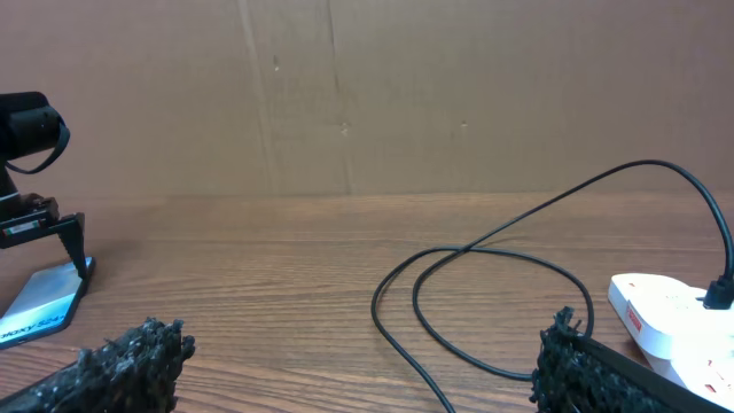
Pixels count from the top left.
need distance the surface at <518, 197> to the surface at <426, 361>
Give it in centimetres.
It comes to 36.0 cm.

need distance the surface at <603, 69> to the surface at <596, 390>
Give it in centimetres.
It comes to 57.0 cm.

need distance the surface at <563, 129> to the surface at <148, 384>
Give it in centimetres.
It comes to 60.7 cm.

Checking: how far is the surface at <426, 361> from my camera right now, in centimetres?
32.0 cm, roughly.

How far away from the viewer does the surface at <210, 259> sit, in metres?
Its depth is about 0.511 m.

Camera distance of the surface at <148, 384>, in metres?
The depth is 0.081 m.

